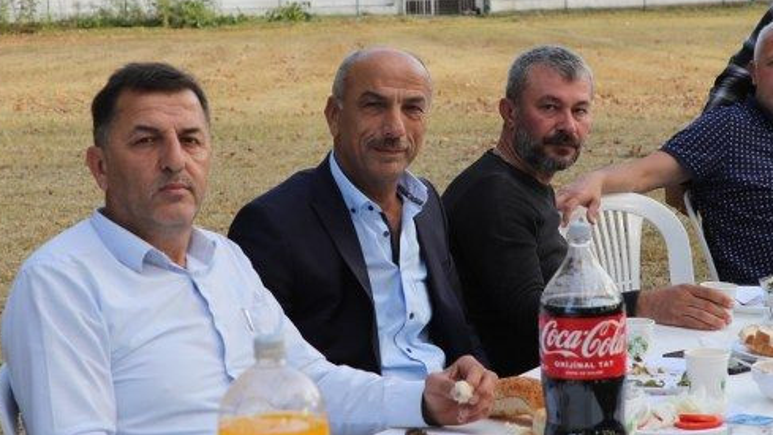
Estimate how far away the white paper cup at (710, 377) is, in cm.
277.3
